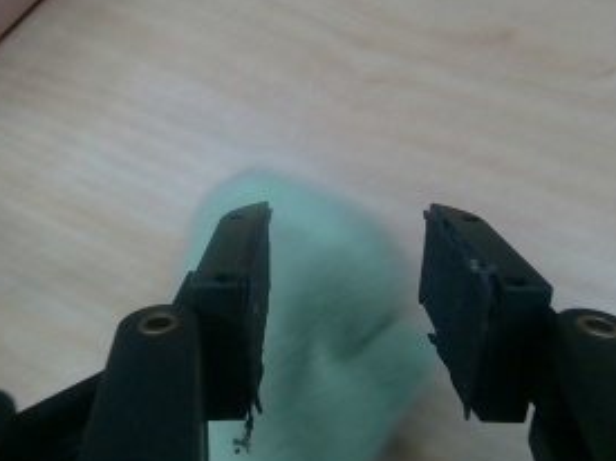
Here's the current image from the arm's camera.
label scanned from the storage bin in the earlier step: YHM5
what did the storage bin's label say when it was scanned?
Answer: the storage bin's label said YHM5.
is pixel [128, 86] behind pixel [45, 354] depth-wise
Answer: Yes.
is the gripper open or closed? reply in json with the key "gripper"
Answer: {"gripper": "open"}
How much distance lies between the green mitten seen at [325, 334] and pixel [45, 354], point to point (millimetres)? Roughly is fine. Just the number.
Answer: 91
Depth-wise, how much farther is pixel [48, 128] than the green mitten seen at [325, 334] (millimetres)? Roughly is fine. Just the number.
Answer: 53
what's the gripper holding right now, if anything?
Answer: it isn't holding anything.
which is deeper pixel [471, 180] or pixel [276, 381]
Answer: pixel [471, 180]
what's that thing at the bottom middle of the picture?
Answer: a soft, pale green cloth-like item
